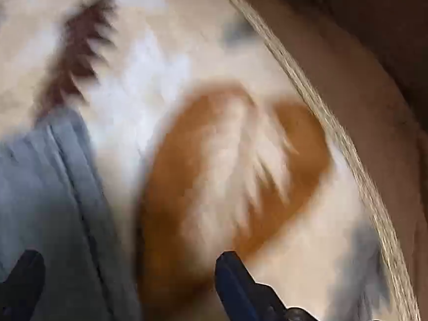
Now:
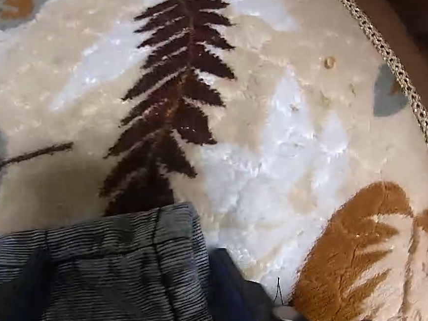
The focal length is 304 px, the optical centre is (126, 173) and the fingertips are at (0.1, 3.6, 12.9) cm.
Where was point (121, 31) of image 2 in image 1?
[48, 33]
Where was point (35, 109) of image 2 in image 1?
out of view
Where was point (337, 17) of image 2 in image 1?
out of view
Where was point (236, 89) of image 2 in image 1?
[115, 53]
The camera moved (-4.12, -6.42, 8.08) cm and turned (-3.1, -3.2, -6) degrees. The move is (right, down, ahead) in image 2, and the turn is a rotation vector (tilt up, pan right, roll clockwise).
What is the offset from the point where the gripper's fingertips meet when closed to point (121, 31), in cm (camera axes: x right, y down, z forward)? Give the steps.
Match in image 1: (48, 33)
Lens distortion: too large to triangulate
Estimated depth ≈ 16.8 cm
Right of the camera ≈ -0.3 cm
Down from the camera ≈ -8.4 cm
Offset = (right, down, depth) - fingertips = (-0.3, -8.4, 16.8) - (0.1, 3.6, 12.9) = (-0.4, -12.0, 3.9) cm
Between the fingers? no
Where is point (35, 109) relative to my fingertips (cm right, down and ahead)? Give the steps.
Match in image 1: out of view, so can't triangulate
Estimated depth ≈ 15.5 cm
Right of the camera ≈ -4.9 cm
Down from the camera ≈ -3.4 cm
Offset = (right, down, depth) - fingertips = (-4.9, -3.4, 15.5) - (0.1, 3.6, 12.9) = (-5.0, -7.0, 2.6) cm
Between the fingers? no
